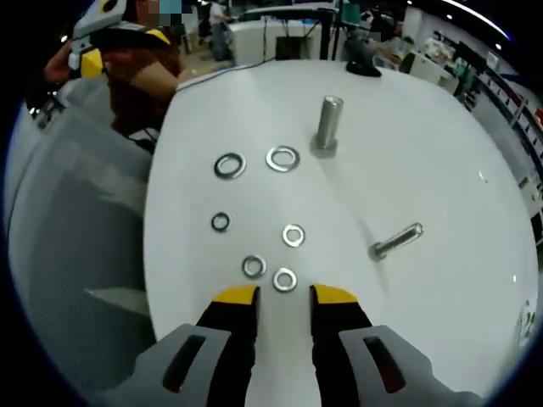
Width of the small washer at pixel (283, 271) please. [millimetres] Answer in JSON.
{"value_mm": 18}
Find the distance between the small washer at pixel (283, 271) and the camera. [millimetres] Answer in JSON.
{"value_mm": 135}
